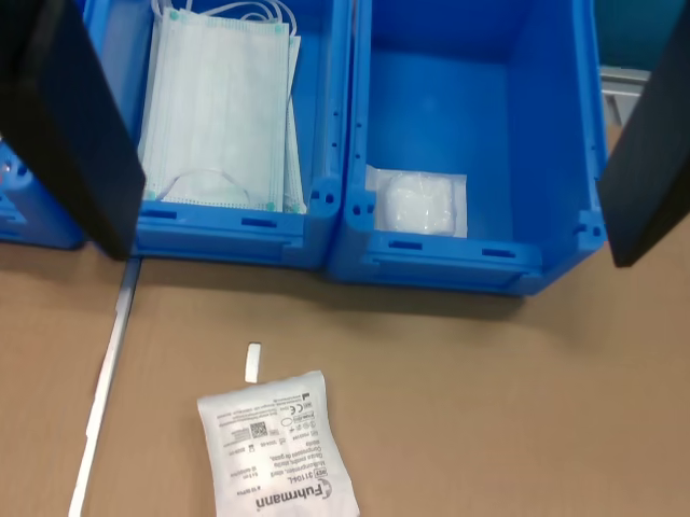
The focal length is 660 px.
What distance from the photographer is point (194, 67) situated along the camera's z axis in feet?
1.617

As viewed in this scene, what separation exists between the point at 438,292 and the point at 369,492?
14.6 centimetres

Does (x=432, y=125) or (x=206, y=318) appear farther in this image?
(x=432, y=125)

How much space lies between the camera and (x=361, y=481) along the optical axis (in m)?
0.393

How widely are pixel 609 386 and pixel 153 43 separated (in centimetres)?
40.7

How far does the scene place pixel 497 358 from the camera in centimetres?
44.8

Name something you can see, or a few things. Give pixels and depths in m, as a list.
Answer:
- cotton packet (277, 445): 0.367 m

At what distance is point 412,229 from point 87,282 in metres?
0.216

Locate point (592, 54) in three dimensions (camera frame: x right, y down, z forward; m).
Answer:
(0.149, -0.124, 0.410)

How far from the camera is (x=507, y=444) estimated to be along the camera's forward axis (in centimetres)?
41.7

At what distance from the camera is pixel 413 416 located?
1.372 ft

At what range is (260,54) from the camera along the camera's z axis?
50.7 centimetres

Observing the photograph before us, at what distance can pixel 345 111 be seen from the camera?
37.6 cm

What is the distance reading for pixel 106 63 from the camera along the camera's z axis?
395 mm

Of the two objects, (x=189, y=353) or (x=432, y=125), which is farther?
(x=432, y=125)

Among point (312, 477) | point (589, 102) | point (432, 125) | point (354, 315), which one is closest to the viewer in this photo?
point (312, 477)

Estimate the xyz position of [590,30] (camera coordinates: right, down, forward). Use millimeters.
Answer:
(150, -141, 417)

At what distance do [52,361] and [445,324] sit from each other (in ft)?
0.822
